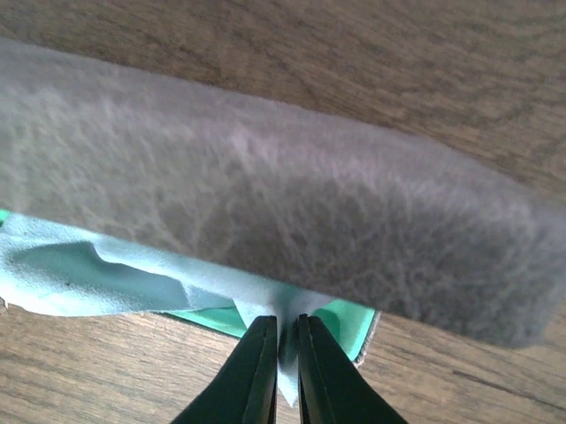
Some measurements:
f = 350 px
Please report the left/right offset of the soft cloth near 62,269 from the gripper.
Answer:
79 mm to the left, roughly.
Give the depth of the soft cloth near 62,269 relative to the camera.
Answer:
Close to 121 mm.
